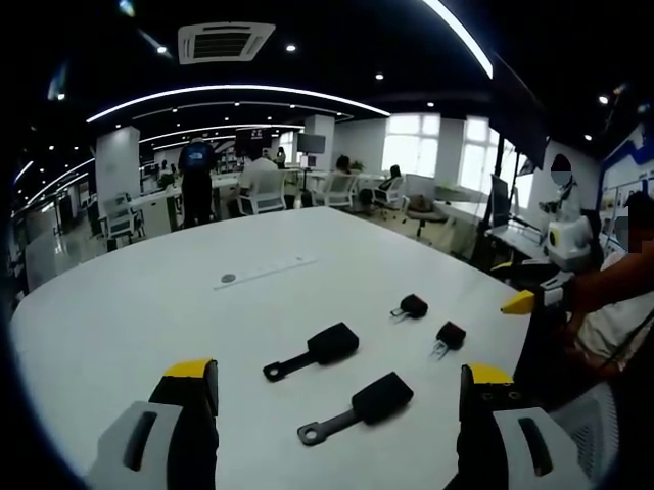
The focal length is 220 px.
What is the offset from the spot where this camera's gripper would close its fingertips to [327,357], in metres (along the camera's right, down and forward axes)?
(-0.020, 0.093, 0.201)

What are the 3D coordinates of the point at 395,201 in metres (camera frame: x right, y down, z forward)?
(0.983, -1.015, 3.460)

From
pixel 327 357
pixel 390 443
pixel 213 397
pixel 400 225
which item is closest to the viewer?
pixel 213 397

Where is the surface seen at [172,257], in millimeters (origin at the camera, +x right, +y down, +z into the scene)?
(-559, -13, 572)

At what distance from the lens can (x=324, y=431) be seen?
0.210 m

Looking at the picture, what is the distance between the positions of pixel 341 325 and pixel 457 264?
53.5 centimetres

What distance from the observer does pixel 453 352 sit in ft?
1.112

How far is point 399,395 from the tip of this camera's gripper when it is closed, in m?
0.191

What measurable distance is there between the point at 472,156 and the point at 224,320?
17.499 feet

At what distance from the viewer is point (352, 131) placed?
19.991 ft

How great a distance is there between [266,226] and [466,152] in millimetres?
4999

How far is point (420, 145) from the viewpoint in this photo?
4.628m

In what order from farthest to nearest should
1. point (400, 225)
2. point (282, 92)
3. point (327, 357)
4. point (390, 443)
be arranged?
point (282, 92)
point (400, 225)
point (327, 357)
point (390, 443)

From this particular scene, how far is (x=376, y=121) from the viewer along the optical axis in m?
5.323

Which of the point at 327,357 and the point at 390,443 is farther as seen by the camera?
the point at 327,357

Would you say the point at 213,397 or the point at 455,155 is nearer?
the point at 213,397

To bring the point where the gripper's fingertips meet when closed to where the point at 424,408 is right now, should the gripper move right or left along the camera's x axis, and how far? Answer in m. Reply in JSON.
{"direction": "right", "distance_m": 0.122}

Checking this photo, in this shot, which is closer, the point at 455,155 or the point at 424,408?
the point at 424,408

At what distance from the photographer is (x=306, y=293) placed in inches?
19.03

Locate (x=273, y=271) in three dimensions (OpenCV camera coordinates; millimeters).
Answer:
(-173, 25, 561)

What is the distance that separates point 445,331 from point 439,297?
0.160m

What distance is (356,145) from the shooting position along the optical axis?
6.131 meters

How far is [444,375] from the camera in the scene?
0.294 m

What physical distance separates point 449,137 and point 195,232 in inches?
212.47

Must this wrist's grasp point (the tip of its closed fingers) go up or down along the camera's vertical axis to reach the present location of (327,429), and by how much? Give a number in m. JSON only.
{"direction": "down", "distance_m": 0.154}

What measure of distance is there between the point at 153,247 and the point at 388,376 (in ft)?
3.000

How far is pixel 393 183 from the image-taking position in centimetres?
357.9
